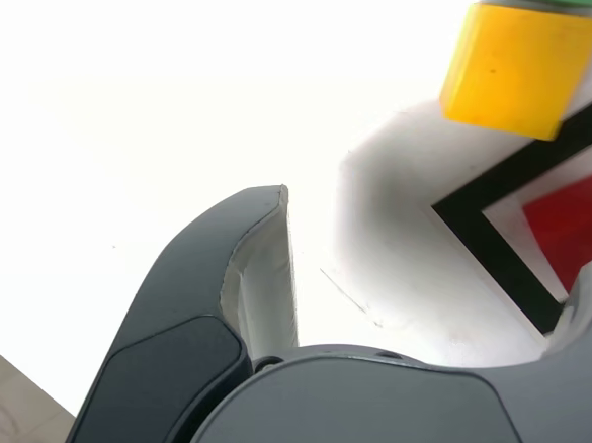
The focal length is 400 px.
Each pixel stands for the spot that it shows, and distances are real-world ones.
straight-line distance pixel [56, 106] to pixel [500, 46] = 25.4cm
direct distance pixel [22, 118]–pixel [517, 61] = 29.3cm
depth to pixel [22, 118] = 26.3cm
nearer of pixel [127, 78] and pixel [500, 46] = Pixel [500, 46]
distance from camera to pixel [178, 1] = 20.1cm
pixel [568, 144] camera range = 18.5cm
